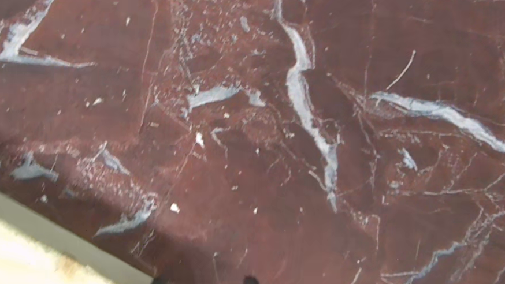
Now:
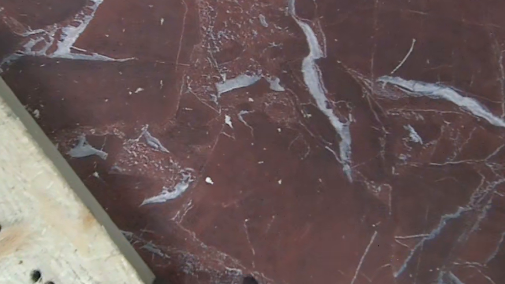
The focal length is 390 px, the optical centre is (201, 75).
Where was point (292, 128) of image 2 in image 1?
[272, 149]
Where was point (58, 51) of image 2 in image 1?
[4, 53]
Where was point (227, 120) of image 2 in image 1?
[199, 139]
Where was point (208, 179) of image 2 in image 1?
[174, 207]
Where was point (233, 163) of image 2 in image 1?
[203, 188]
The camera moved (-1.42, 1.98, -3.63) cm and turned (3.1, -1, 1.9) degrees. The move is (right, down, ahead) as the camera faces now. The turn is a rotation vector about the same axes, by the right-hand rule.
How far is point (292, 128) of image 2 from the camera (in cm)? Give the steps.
Same point in image 1: (272, 149)
Lens distortion: small
Without the rotation = (272, 149) rotated by (-3.1, 1, -1.9) degrees = (283, 169)
Parallax in y = 169 - 128 = 41 px
Pixels from centre = 169 - 75 = 94 px
Depth = (focal length * move down - pixels from centre * move ahead) / parallax = (390 * 1.98 - 94 * (-3.63)) / 41 = (772.2 - (-341.22)) / 41 = 1113.42 / 41 = 27.2 cm
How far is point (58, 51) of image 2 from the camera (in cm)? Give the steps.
Same point in image 1: (4, 53)
Lens distortion: small
Without the rotation = (4, 53) rotated by (-3.1, 1, -1.9) degrees = (12, 81)
Parallax in x = 12 - 58 = -46 px
Pixels from centre = 12 - 201 = -189 px
Depth = (focal length * move right - pixels from centre * move ahead) / parallax = (390 * (-1.42) - (-189) * (-3.63)) / (-46) = (-553.8 - 686.07) / (-46) = -1239.87 / (-46) = 27.0 cm
